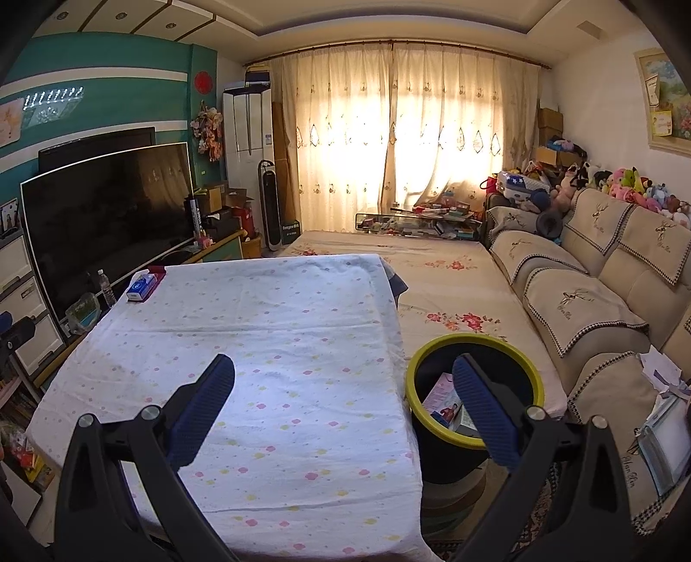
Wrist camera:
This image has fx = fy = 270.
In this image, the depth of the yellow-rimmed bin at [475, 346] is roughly forty-three centimetres.
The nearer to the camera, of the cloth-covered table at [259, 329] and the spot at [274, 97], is the cloth-covered table at [259, 329].
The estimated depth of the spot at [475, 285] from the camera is one hundred fifty-eight centimetres.
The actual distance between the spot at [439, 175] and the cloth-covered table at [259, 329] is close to two hundred sixty-seven centimetres.
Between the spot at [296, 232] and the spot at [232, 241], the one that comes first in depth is the spot at [232, 241].
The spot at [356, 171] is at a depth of two hundred sixty-nine centimetres.
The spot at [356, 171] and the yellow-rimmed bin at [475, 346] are two hundred sixty-two centimetres apart.
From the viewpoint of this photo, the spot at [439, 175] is two hundred fifty centimetres away.
